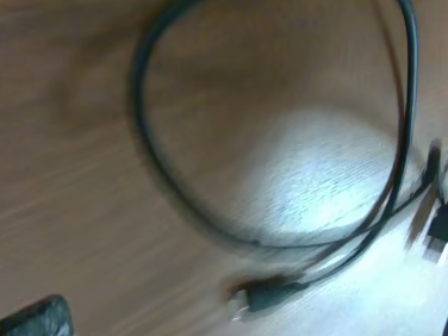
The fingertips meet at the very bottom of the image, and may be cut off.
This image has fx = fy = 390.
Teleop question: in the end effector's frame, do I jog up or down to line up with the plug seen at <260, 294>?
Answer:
down
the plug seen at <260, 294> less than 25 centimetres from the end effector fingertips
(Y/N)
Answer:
Y
